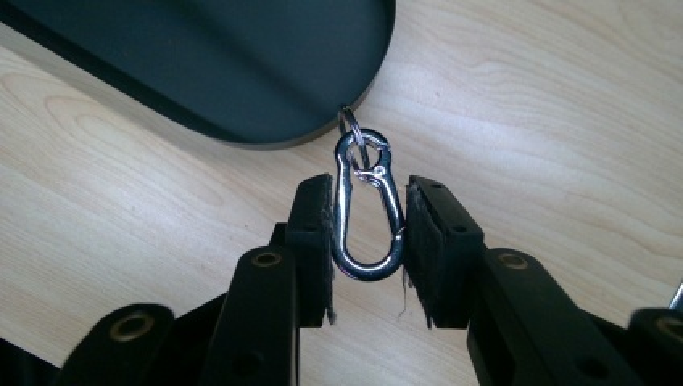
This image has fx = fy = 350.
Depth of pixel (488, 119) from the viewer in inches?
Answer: 8.6 in or so.
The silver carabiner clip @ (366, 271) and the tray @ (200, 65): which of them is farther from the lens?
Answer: The tray is the more distant one.
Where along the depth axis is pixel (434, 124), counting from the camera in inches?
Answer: I'd estimate 8.5 in.
